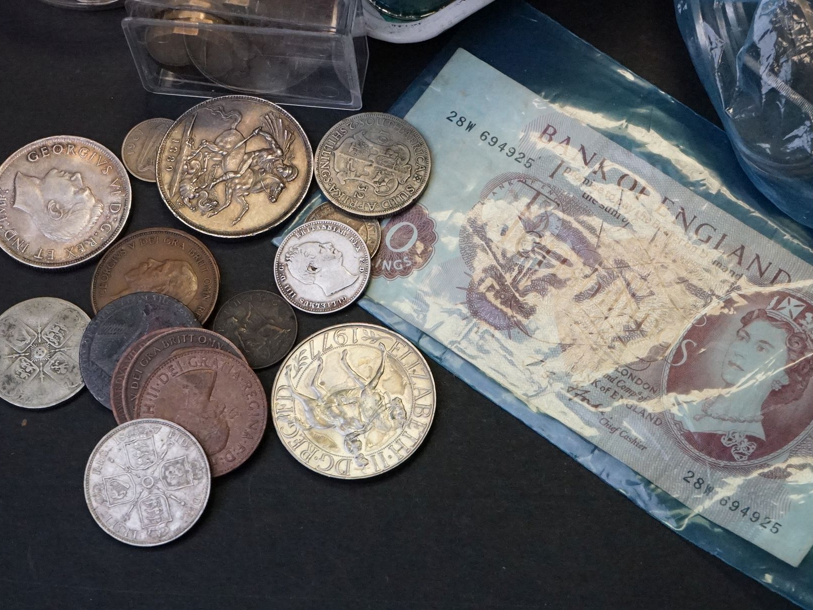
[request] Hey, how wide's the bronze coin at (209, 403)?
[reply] About 29 mm, judging by the image.
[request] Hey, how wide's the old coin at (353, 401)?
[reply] About 39 mm, judging by the image.
